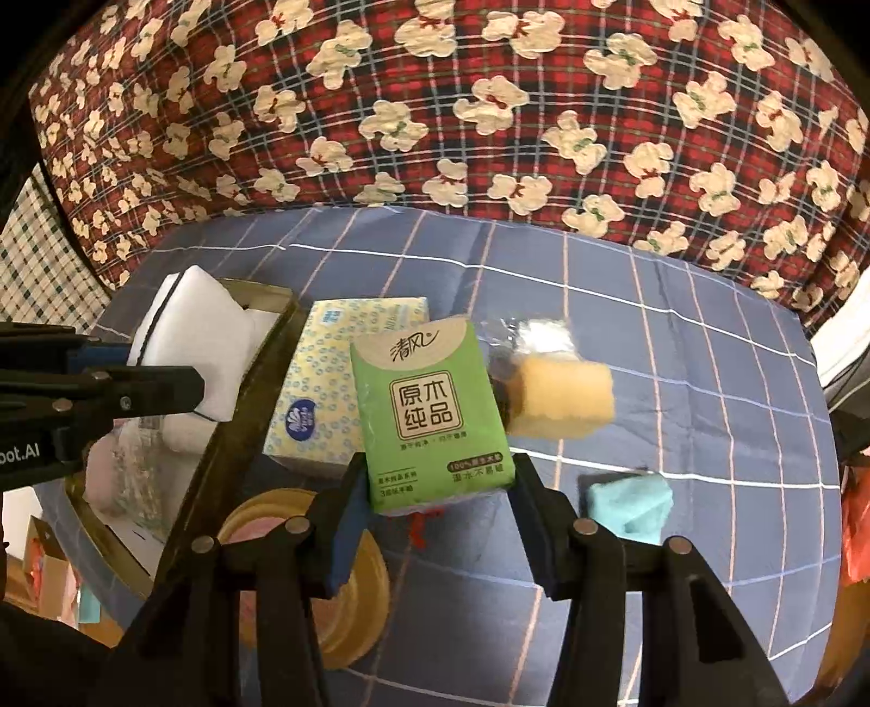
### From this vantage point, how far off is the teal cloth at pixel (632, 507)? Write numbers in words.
nineteen centimetres

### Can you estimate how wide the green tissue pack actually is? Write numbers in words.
five centimetres

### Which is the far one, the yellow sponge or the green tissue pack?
the yellow sponge

